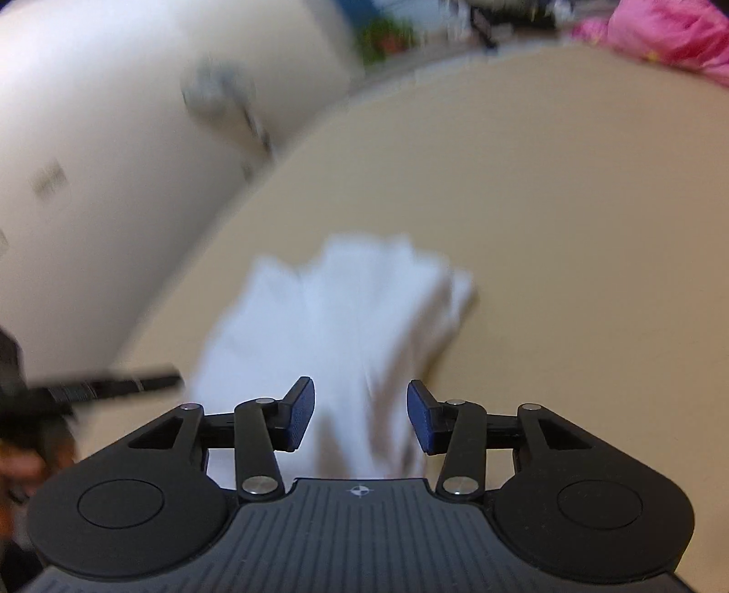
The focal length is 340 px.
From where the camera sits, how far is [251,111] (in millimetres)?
1898

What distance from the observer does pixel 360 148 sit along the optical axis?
81.6 cm

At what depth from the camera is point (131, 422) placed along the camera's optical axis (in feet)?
1.449

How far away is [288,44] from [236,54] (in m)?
0.390

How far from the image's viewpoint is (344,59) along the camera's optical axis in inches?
70.12

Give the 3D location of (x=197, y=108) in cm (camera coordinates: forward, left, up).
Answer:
(170.7, 105.1, 123.8)

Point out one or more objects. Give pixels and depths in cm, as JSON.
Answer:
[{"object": "wall", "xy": [91, 159], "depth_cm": 120.8}]

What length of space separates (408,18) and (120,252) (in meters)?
2.440

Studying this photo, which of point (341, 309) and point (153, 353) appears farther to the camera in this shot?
point (153, 353)

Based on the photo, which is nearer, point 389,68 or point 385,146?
point 385,146

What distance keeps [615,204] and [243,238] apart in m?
0.711

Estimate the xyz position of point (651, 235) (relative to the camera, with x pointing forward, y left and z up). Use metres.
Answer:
(0.243, -0.281, 0.069)

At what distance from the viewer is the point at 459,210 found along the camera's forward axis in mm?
414

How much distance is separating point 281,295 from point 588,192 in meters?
0.371

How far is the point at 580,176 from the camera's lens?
35.1 centimetres

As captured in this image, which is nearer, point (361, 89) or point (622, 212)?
point (622, 212)

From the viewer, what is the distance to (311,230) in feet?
1.902

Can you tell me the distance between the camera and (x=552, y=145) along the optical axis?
16.91 inches
